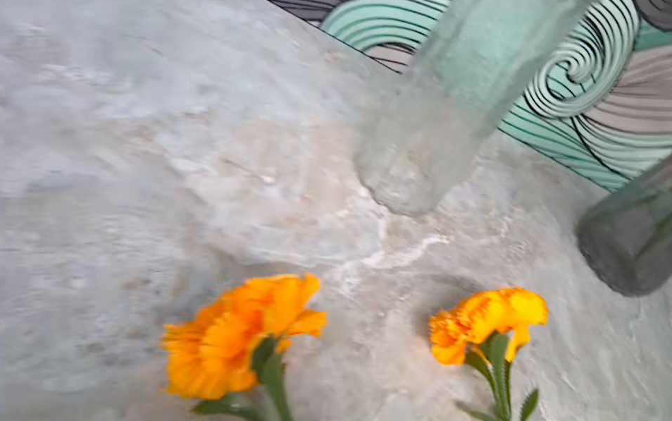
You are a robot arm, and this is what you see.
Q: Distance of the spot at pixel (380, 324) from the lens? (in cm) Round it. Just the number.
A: 31
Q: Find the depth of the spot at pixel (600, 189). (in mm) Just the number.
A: 571
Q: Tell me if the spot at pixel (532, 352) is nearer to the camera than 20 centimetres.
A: No
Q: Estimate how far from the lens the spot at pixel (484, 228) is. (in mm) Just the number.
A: 416
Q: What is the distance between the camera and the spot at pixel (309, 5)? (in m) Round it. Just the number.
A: 0.51
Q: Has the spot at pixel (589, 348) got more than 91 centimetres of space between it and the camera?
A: No
